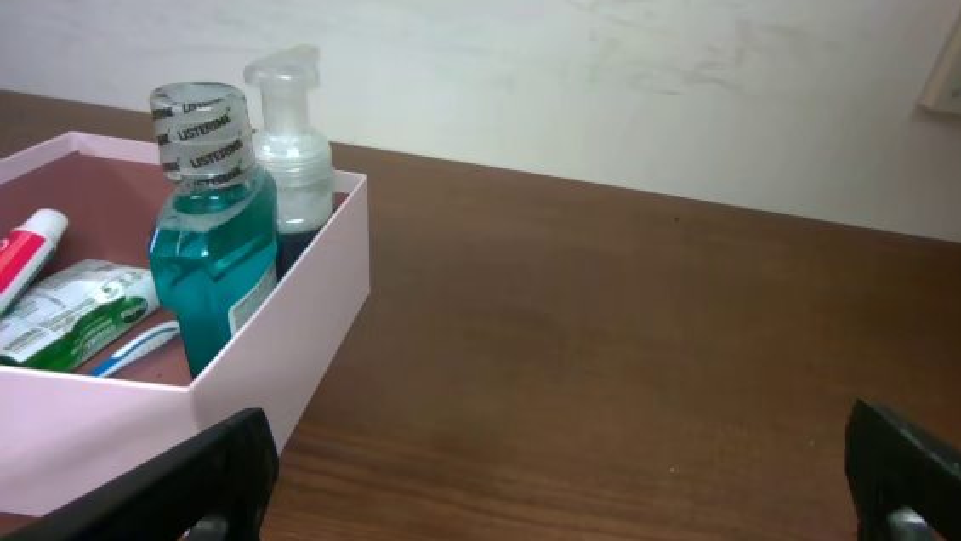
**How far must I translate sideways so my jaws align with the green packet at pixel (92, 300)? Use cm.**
From here, 25.3 cm to the left.

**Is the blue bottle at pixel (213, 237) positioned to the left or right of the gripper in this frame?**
Left, as far as I can tell.

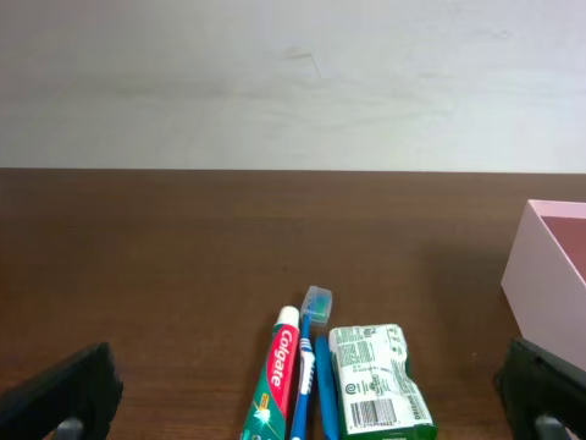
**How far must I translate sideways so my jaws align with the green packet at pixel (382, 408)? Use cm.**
From here, 4.3 cm to the right.

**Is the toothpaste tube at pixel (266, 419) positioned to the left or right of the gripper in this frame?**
Left, as far as I can tell.

